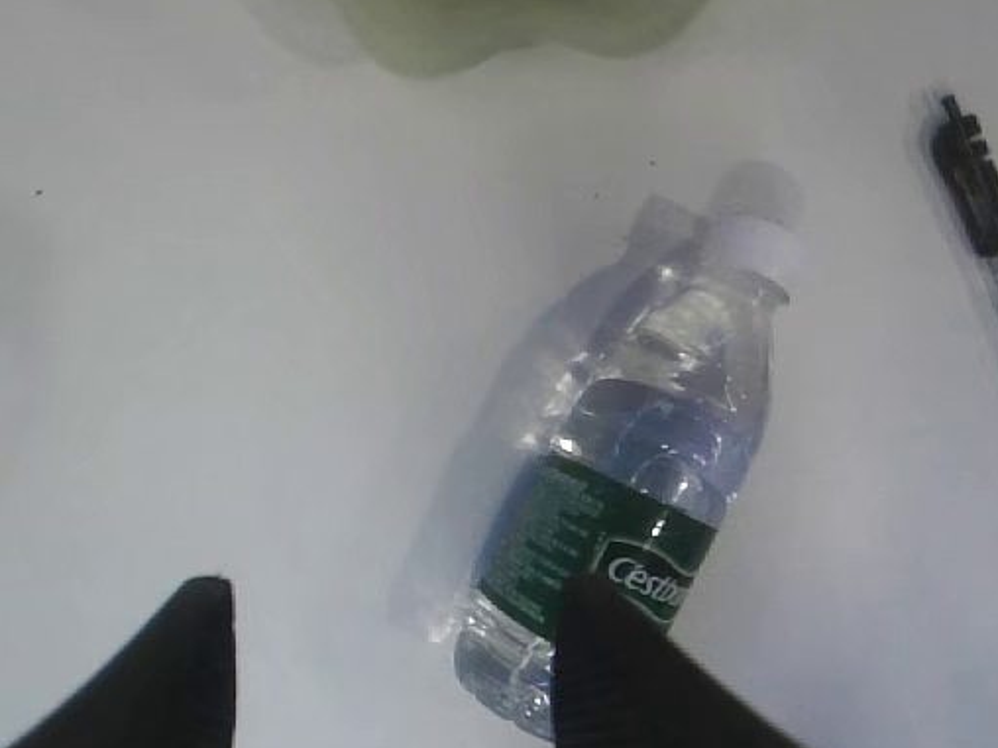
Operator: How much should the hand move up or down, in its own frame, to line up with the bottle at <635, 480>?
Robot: Go 5.9 centimeters down.
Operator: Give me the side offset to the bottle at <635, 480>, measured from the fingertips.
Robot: Probably 7.6 centimeters to the right.
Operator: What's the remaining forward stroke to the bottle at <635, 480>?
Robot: Still 16.5 centimeters.
